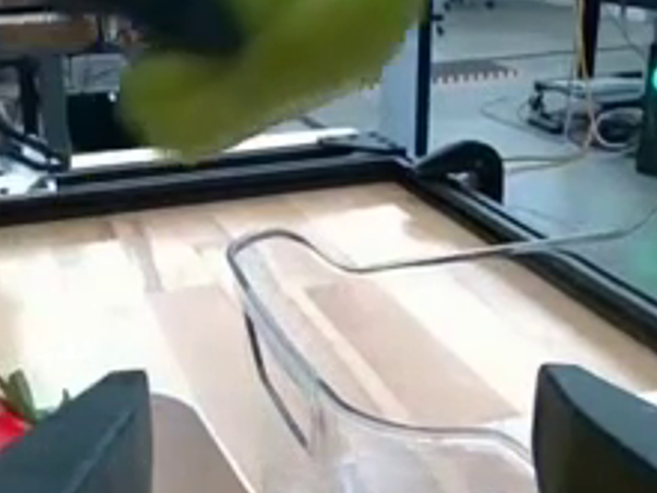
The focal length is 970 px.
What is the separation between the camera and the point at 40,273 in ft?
1.999

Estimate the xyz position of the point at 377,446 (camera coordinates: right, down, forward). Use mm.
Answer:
(20, 87, 424)

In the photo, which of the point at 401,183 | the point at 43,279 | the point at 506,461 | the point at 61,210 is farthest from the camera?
the point at 401,183

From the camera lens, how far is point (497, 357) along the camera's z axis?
50.9cm

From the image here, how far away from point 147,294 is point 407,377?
18.0 centimetres

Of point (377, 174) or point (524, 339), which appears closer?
point (524, 339)

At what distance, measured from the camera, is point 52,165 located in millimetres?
768

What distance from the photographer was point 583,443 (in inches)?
3.68

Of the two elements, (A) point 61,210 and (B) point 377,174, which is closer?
(A) point 61,210

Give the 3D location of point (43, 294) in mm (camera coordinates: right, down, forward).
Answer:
(-174, 29, 577)

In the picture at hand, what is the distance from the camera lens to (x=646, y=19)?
379.7 centimetres

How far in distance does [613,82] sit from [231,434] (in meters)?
3.652

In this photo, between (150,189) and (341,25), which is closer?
(341,25)

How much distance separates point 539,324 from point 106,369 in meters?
0.239

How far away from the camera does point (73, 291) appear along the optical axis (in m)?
0.578

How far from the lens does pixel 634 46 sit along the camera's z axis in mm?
3763

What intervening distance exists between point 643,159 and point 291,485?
10.974 feet

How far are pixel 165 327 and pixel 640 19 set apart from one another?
12.423ft

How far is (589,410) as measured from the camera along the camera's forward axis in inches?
3.73

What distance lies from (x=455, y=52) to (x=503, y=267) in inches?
153.94

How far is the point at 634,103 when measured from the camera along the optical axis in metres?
3.759

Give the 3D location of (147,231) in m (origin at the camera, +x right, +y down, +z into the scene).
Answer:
(-0.131, -0.011, 0.693)

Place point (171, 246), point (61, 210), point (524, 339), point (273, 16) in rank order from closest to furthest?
1. point (273, 16)
2. point (524, 339)
3. point (171, 246)
4. point (61, 210)
